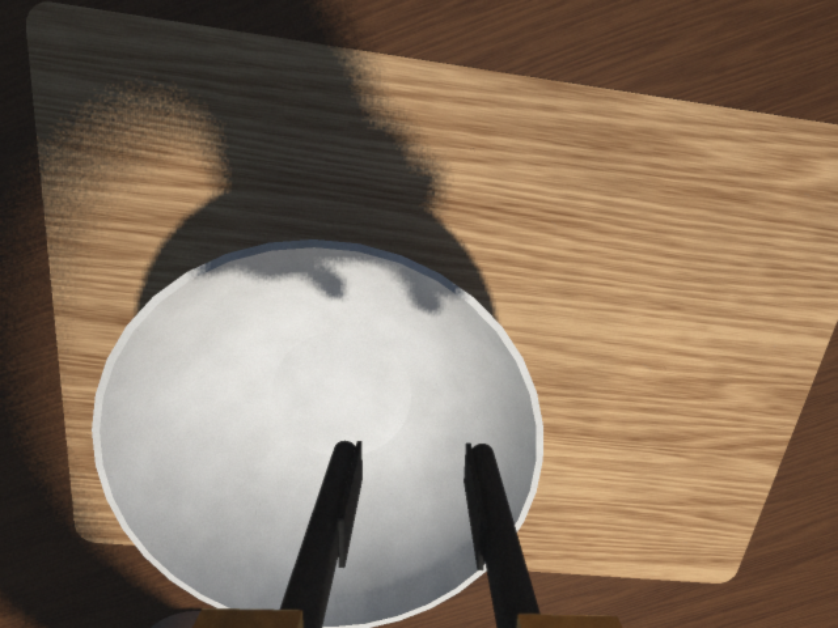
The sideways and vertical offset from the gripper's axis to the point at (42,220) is 18.6 centimetres to the left and 6.8 centimetres up.
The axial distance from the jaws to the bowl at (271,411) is 10.4 centimetres.
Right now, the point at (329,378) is 11.8 centimetres from the gripper tips.
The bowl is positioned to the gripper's left.
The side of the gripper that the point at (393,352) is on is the left.
